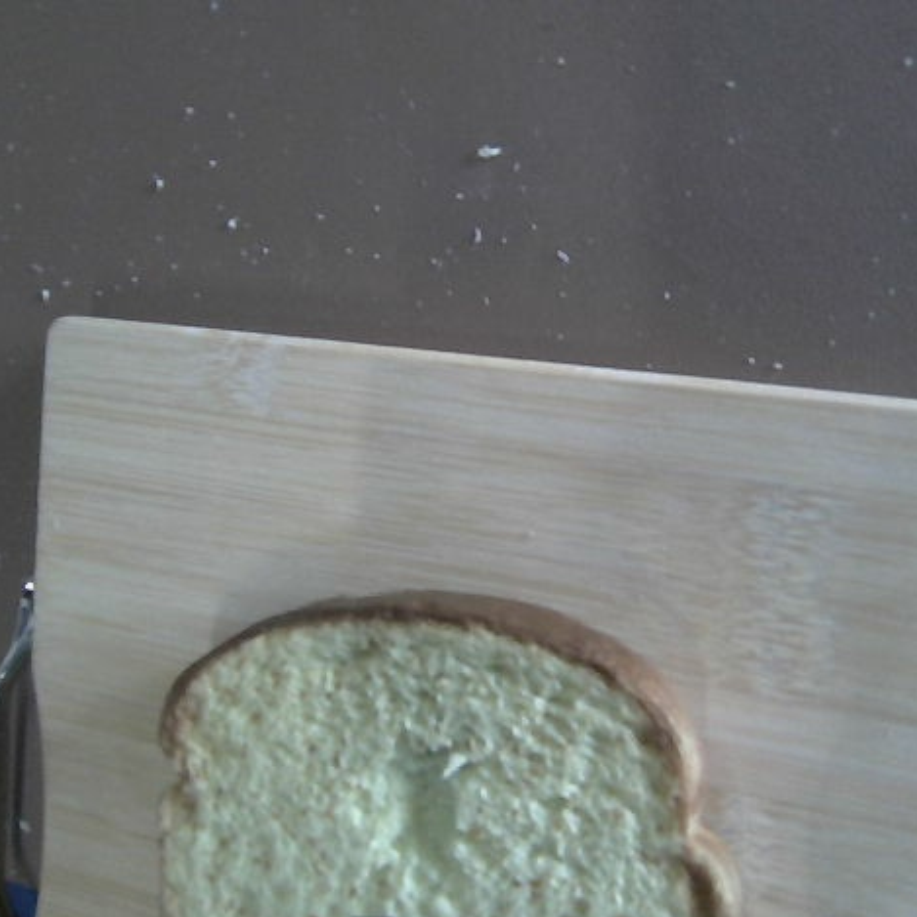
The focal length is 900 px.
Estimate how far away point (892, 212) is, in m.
0.164
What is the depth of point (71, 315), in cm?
21.6
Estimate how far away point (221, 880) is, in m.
0.172
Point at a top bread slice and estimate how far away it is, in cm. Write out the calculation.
Pixel: (446, 763)
Edges: (176, 765), (698, 765)
Size in pixels = 698 − 176 = 522 px
True size ≈ 9.8 cm
Depth = focal length × true size ÷ size in pixels = 900 × 9.8 ÷ 522 = 16.9 cm
